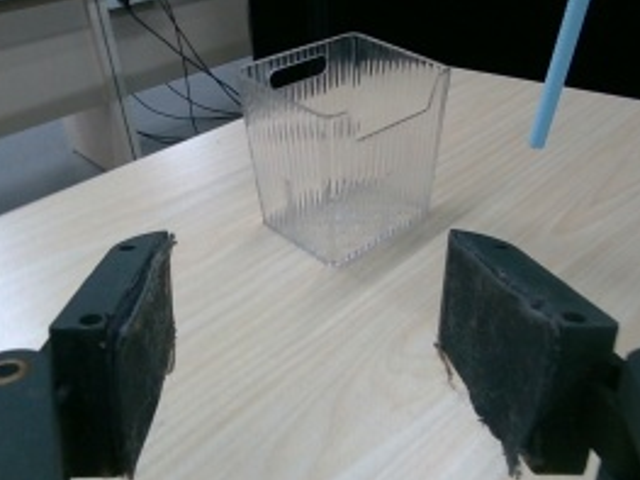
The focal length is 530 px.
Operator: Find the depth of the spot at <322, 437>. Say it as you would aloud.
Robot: twenty-four centimetres
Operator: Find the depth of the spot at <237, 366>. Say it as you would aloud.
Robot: twenty-eight centimetres
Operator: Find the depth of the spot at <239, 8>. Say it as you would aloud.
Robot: one hundred seventy-two centimetres
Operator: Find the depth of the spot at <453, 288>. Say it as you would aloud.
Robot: ten centimetres
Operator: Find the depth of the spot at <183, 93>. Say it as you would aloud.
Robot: two hundred eight centimetres
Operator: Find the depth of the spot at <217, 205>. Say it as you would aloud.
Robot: forty-one centimetres
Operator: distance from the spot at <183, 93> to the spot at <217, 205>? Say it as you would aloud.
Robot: one hundred eighty-two centimetres
